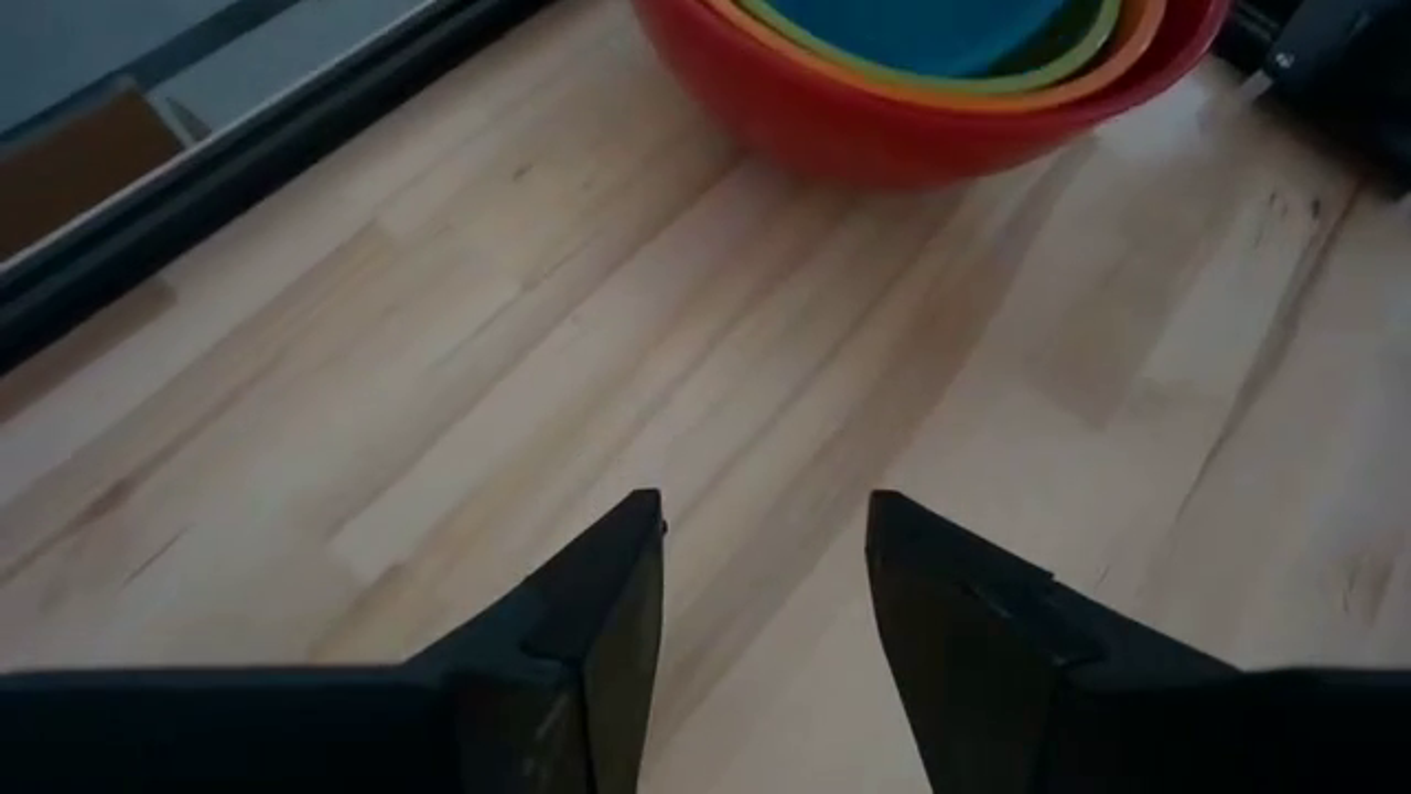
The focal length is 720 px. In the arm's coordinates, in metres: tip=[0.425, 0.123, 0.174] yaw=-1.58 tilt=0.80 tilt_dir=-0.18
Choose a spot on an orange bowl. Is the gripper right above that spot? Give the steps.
Orange bowl: at (977, 102)
Going straight down, the gripper lands at: (663, 649)
Offset right in the image ≈ 0.088 m
Offset up in the image ≈ 0.161 m
Image right, in the arm's axes = (cos(yaw), sin(yaw)) = (cos(-1.58), sin(-1.58)) = (-0.009, -1.000)
Image up, in the arm's axes = (-sin(yaw), cos(yaw)) = (1.000, -0.009)
Move = offset right * image right + offset up * image up = 0.088 * (-0.009, -1.000) + 0.161 * (1.000, -0.009) = (0.160, -0.089) m
Goal = tip + move = (0.425, 0.123) + (0.160, -0.089) = (0.585, 0.034) m
Length of the move = sqrt(0.160^2 + (-0.089)^2) = 0.183 m
Lined up (within 0.02 m)? 0.183 >= 0.02, so no
